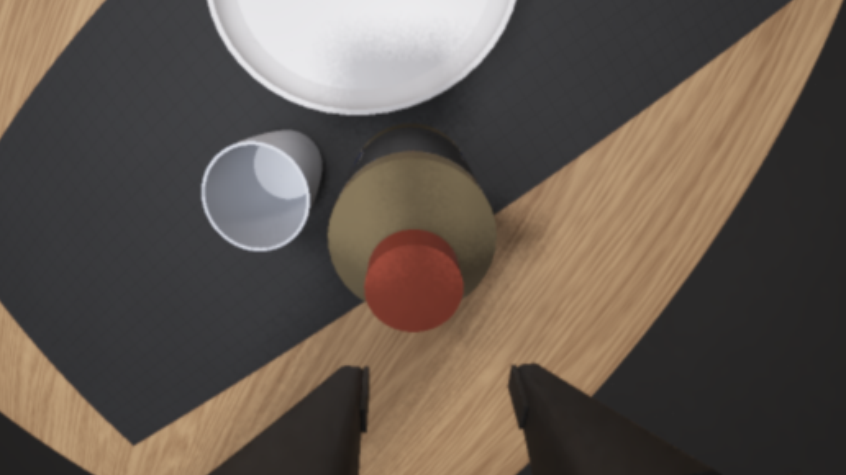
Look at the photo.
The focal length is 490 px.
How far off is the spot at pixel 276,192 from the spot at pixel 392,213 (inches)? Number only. 5
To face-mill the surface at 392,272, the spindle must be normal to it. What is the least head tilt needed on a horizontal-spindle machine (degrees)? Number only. 90
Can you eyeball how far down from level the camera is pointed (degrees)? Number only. 69
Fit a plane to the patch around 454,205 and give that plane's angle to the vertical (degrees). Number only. 36
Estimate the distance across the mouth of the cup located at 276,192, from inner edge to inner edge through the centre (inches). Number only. 2
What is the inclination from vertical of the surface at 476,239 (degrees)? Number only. 36
